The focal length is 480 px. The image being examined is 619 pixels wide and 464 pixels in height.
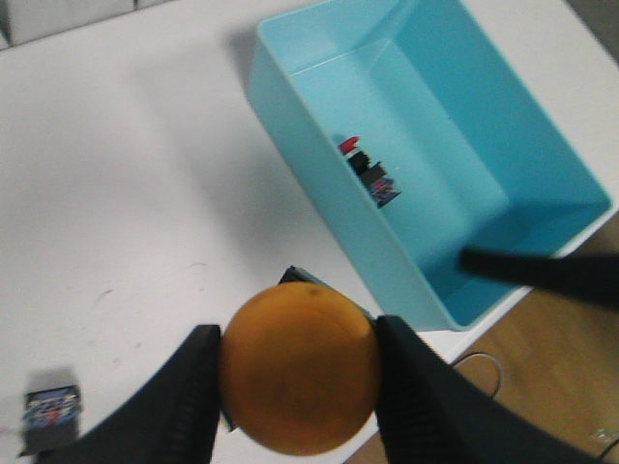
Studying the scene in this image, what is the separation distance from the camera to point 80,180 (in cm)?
41.9

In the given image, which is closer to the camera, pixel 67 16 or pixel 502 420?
pixel 502 420

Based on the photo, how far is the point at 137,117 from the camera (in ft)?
1.482

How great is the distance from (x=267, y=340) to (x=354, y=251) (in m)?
0.352

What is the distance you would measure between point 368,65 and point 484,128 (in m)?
0.151

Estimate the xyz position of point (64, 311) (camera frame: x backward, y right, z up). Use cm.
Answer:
(-38.2, -19.5, -7.9)

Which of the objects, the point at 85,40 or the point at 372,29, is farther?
the point at 372,29

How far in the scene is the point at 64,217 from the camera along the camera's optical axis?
40.5 centimetres

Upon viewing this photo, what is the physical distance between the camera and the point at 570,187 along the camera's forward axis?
486mm

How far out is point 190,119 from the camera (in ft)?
1.533

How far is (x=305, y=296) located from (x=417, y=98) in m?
0.487

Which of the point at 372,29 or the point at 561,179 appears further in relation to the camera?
the point at 372,29

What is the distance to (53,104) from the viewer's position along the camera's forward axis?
43.1 centimetres

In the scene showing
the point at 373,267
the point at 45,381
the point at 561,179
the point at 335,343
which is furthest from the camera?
the point at 561,179

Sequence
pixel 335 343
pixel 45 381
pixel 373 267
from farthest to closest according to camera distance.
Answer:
1. pixel 373 267
2. pixel 45 381
3. pixel 335 343

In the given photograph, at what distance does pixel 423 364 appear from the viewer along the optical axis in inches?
3.80

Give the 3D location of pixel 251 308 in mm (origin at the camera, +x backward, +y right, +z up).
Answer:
(-116, -14, -23)

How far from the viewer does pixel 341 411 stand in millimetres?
105

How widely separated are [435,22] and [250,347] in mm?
524

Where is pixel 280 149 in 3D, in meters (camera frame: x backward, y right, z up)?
(-0.486, -0.031, 0.065)

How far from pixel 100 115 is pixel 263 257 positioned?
19.9cm

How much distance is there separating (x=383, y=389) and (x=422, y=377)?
0.076 feet

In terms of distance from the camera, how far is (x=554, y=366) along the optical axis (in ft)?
4.590
